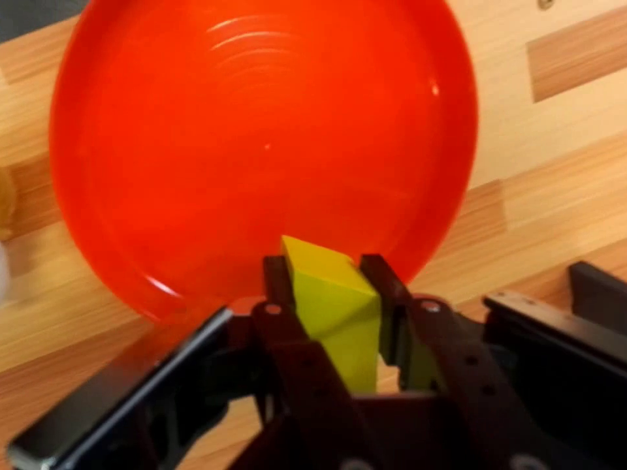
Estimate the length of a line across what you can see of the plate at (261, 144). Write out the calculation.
Real size ≈ 18.4 cm
Edge pixels: (50, 160), (473, 160)
Apparent size = 473 - 50 = 423 px
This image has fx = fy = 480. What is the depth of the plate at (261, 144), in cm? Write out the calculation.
Distance from the camera = focal length × real size / apparent size = 480 × 18.4 / 423 = 20.9 cm
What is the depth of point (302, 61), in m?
0.211
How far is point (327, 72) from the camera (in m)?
0.213
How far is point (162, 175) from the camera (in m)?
0.217
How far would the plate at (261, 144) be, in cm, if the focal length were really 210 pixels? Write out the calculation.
Distance from the camera = focal length × real size / apparent size = 210 × 18.4 / 423 = 9.1 cm
